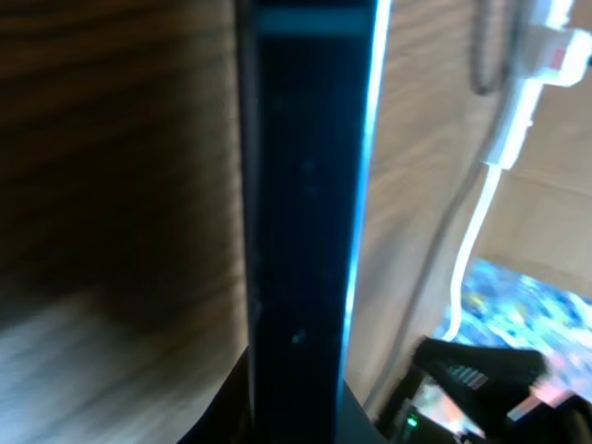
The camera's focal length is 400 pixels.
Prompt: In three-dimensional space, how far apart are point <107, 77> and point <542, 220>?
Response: roughly 869 millimeters

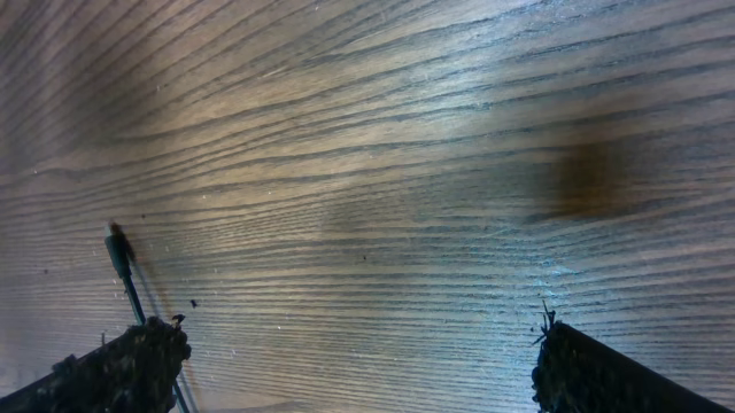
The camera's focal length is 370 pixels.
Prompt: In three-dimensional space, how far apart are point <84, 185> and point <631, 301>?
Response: roughly 282 millimeters

